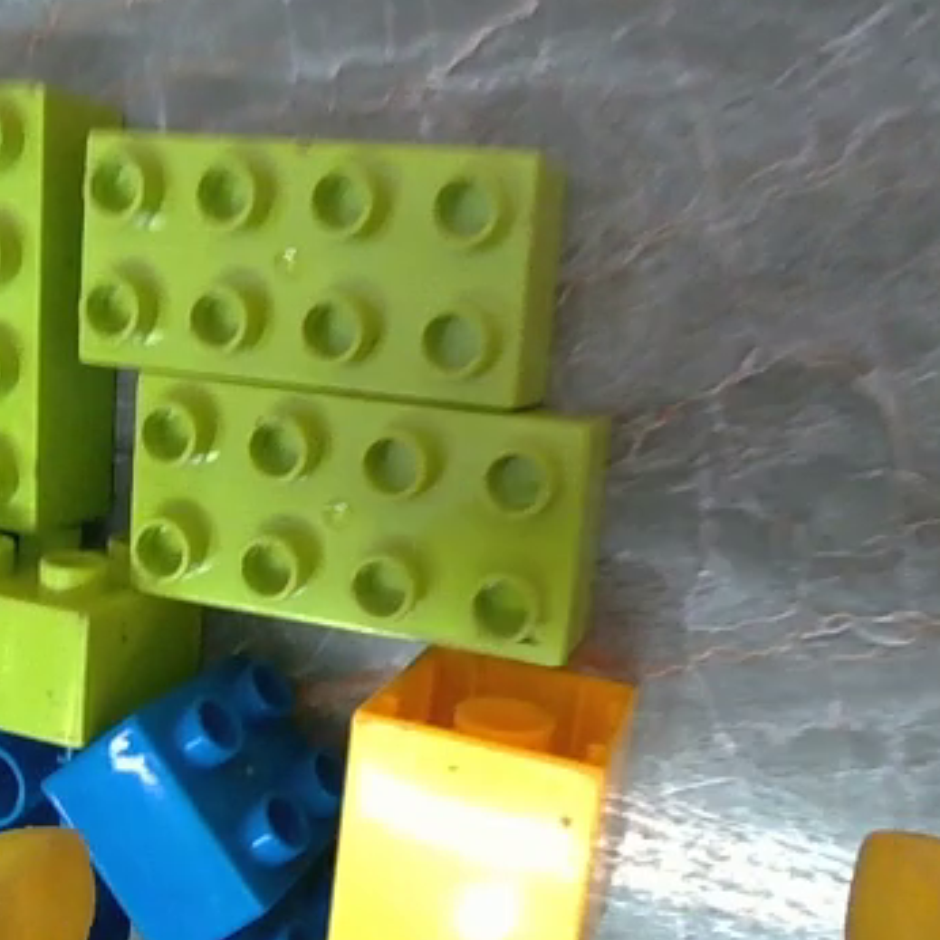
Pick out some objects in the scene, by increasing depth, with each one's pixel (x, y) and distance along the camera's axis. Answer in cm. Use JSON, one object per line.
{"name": "green toy brick", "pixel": [411, 273], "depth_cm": 13.4}
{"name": "green toy brick", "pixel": [438, 525], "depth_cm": 13.7}

